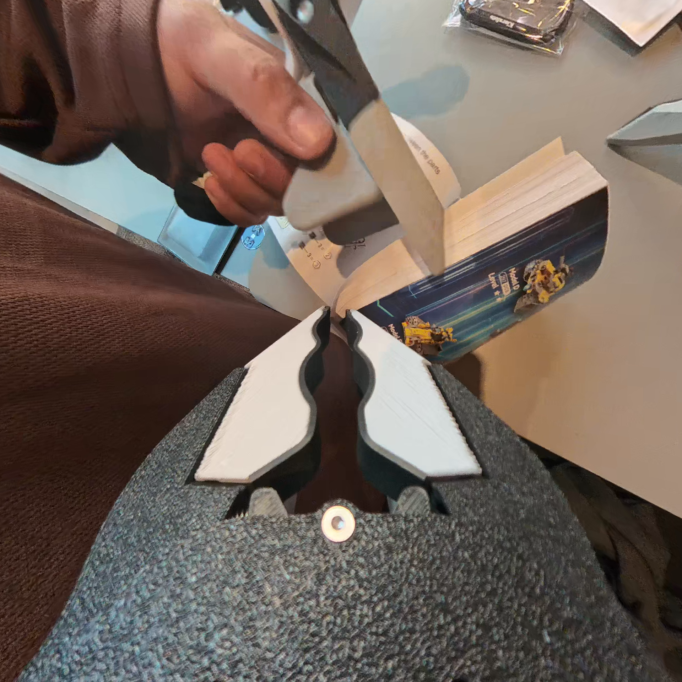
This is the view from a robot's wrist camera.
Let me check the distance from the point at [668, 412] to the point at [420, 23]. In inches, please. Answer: 13.1
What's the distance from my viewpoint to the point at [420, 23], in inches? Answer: 9.0
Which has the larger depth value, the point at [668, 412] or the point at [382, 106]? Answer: point at [668, 412]
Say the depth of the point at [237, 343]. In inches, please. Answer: 8.1
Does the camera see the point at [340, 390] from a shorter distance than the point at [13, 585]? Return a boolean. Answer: False
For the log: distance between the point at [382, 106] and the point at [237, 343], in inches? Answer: 6.4
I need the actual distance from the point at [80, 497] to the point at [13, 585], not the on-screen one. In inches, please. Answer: 1.0
